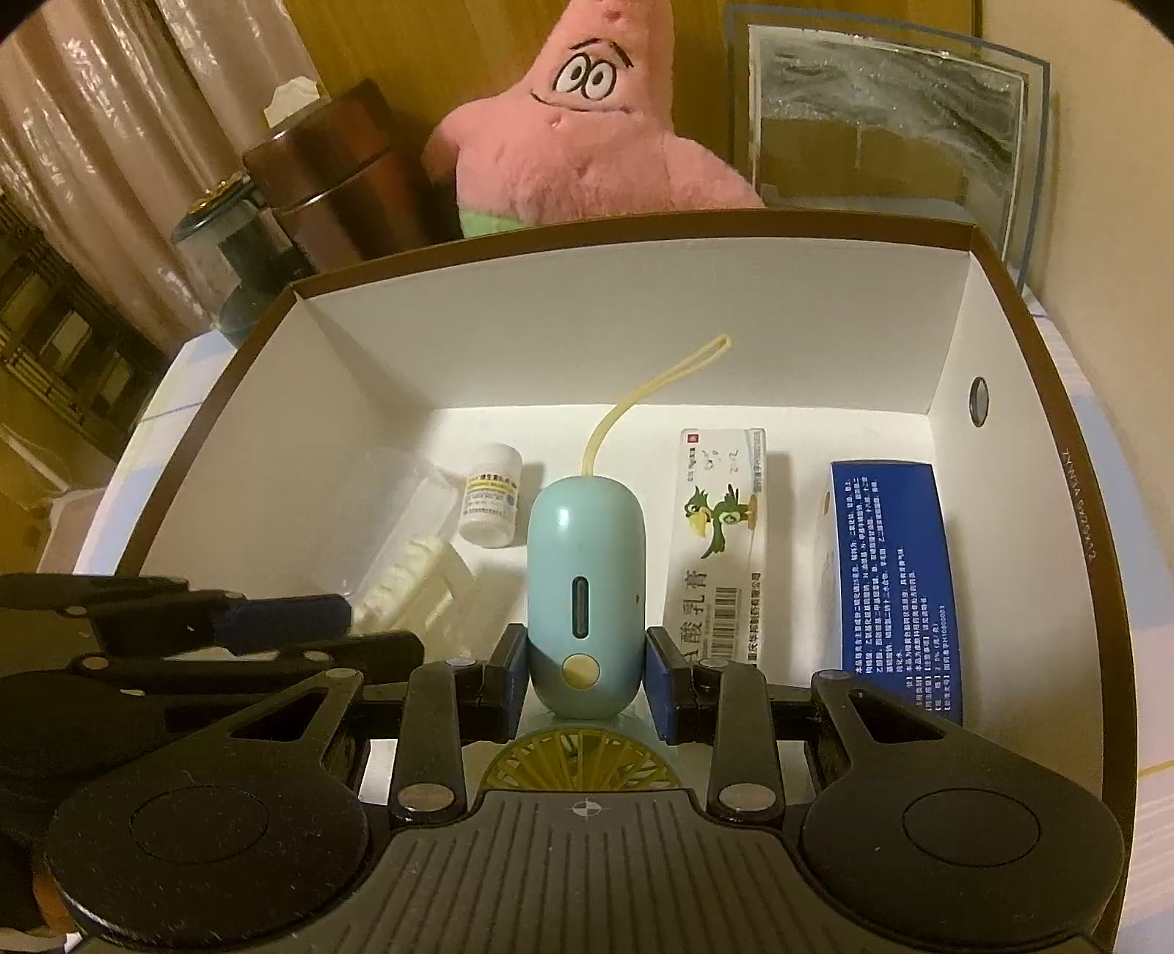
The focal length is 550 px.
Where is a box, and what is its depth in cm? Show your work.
Pixel: (719, 511)
Opposite edges: (670, 541), (765, 546)
Apparent span = sqrt((765 - 670)^2 + (546 - 541)^2) = 95 px
Actual span: about 3.9 cm
Depth = focal length * actual span / apparent span = 550 * 3.9 / 95 = 22.6 cm
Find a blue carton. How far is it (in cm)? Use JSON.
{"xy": [890, 561], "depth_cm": 15.5}
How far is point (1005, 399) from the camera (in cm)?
15.3
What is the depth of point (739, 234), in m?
0.19
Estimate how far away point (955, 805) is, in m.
0.05
